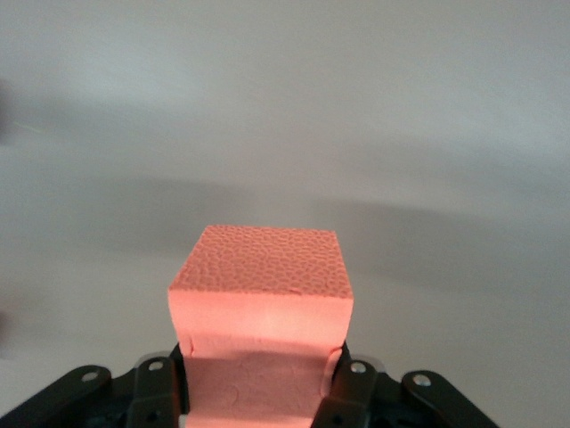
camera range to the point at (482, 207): 30.1 centimetres.
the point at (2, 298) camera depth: 36.6 centimetres.
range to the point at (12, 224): 34.1 centimetres.
